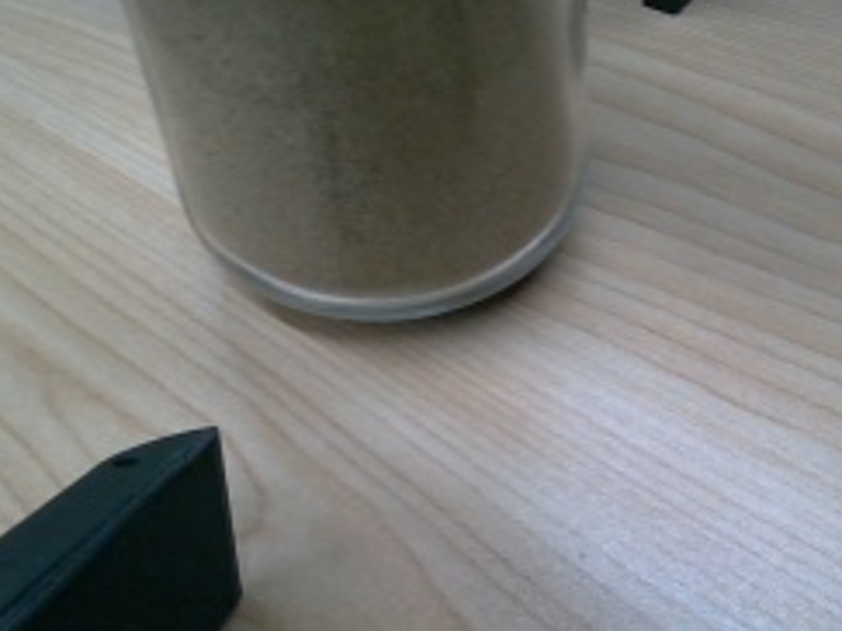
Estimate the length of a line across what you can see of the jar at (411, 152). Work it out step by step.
Real span ≈ 7.2 cm
Opposite edges: (168, 152), (580, 152)
Apparent span = 580 − 168 = 412 px
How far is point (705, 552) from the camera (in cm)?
12.0
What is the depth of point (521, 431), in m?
0.133
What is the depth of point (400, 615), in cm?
11.4
